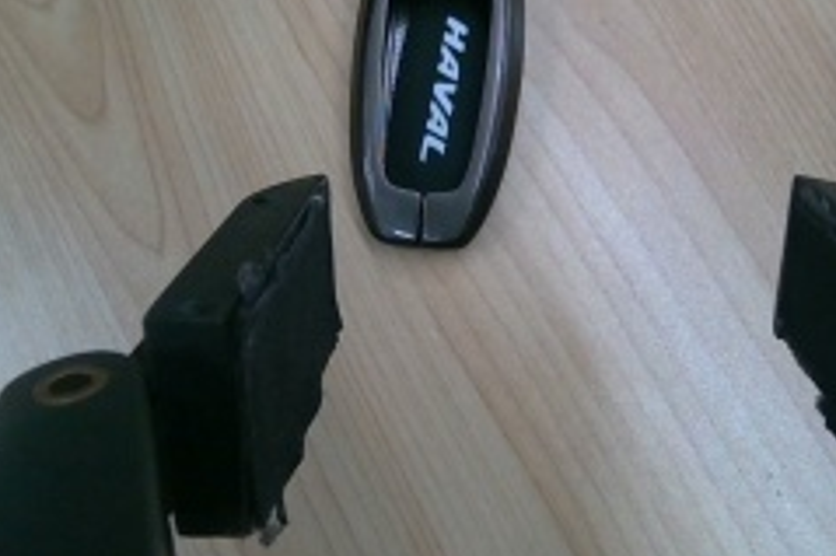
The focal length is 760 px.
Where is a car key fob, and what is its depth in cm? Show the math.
Pixel: (438, 50)
Edge pixels: (361, 0), (517, 16)
Apparent span = sqrt((517 - 361)**2 + (16 - 0)**2) = 157 px
Actual span ~ 3.8 cm
Distance from the camera = focal length * actual span / apparent span = 760 * 3.8 / 157 = 18.4 cm
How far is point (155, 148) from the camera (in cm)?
19.6
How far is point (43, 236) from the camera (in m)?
0.191
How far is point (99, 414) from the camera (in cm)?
6.1
